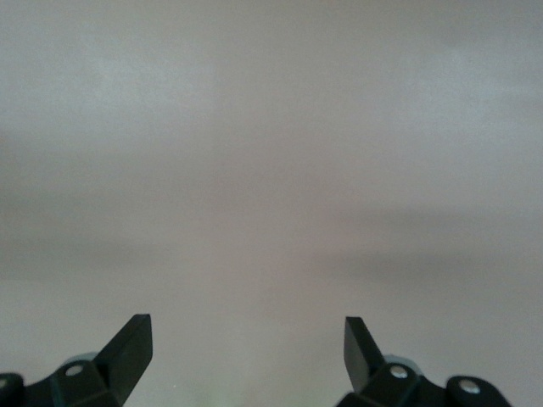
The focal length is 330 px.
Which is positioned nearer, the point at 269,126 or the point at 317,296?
the point at 269,126

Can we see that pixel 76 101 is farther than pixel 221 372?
No

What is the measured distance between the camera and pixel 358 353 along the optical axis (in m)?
0.122

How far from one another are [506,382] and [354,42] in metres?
0.666

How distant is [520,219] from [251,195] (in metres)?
0.451

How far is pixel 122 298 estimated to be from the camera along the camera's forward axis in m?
0.577

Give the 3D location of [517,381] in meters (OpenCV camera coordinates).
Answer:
(0.455, 0.331, 0.608)

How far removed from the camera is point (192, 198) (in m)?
0.538

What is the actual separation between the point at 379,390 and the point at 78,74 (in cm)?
58.0

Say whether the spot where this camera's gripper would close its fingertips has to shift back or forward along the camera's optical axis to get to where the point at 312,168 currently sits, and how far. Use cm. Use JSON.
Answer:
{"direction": "forward", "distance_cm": 36.4}

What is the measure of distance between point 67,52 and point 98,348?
50.5 centimetres

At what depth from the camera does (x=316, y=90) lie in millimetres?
502

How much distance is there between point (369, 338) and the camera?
0.125m

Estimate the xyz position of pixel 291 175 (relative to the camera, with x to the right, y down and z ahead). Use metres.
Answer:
(0.029, -0.047, 0.530)

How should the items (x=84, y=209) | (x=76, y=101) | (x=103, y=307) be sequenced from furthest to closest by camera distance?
1. (x=103, y=307)
2. (x=84, y=209)
3. (x=76, y=101)

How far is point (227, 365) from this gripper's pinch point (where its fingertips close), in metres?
0.506

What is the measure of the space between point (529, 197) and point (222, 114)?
517 mm

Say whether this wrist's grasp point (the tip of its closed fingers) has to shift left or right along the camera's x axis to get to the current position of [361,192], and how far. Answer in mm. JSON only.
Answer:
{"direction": "right", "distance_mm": 153}

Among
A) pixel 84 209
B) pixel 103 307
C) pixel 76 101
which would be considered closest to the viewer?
pixel 76 101

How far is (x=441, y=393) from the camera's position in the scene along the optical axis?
0.100 metres

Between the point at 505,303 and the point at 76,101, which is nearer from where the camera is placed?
the point at 76,101

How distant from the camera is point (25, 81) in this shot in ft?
1.644

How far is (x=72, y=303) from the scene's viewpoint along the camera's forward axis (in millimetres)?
579

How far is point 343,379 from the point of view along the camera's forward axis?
2.001ft

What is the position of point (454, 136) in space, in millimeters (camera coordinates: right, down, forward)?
(286, -109, 516)

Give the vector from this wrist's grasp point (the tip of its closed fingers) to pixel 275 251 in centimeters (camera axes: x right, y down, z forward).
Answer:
(1.4, 1.9, 39.3)

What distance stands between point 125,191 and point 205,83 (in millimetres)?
217
